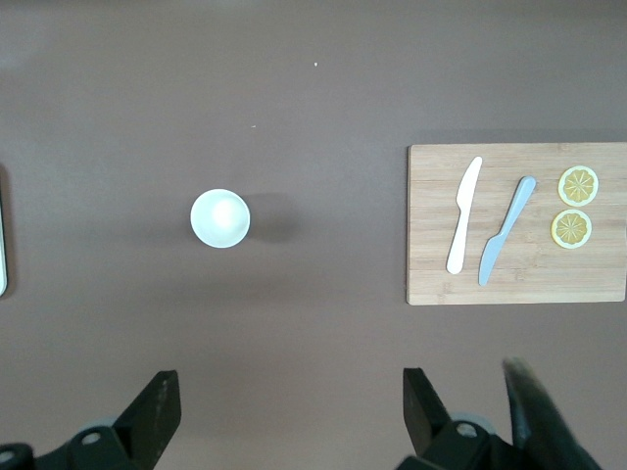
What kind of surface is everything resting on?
Everything is on a plain, smooth grey-brown surface.
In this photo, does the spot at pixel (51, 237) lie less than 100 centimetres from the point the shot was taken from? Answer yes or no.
Yes.
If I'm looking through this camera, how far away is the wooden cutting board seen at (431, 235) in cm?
55.7 centimetres.
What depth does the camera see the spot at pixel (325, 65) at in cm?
54.5 centimetres.
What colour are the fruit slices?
The fruit slices are yellow.
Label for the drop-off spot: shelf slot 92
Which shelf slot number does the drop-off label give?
The label gives shelf slot 92.
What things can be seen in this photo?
Cutting board, two knives, two lemon slices, small round bowl or cup, black gripper parts, partly visible pale object
